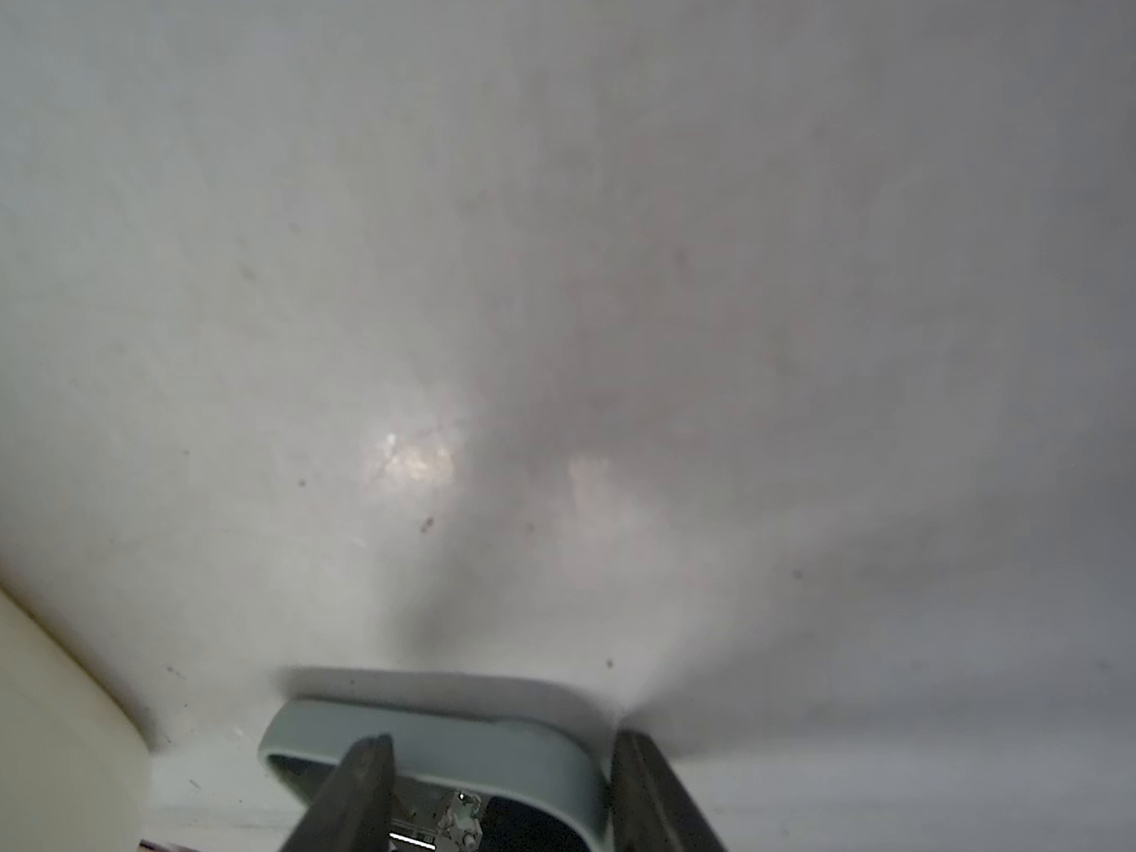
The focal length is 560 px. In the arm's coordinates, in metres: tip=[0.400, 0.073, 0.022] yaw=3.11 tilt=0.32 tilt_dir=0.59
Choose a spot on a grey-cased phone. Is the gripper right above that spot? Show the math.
Grey-cased phone: pixel (442, 729)
Where the gripper would land: (506, 769)
Gap right in the image ≈ -0.013 m
Gap up in the image ≈ -0.001 m
Image right, in the arm's axes = (cos(yaw), sin(yaw)) = (cos(3.11), sin(3.11)) = (-1.000, 0.032)
Image up, in the arm's axes = (-sin(yaw), cos(yaw)) = (-0.032, -1.000)
Move = gap right × image right + gap up × image up = -0.013 × (-1.000, 0.032) + (-0.001) × (-0.032, -1.000) = (0.013, 0.001) m
Goal = tip + move = (0.400, 0.073) + (0.013, 0.001) = (0.413, 0.074) m
Length of the move = √(0.013² + 0.001²) = 0.013 m
Lined up (within 0.02 m)? 0.013 < 0.02, so yes
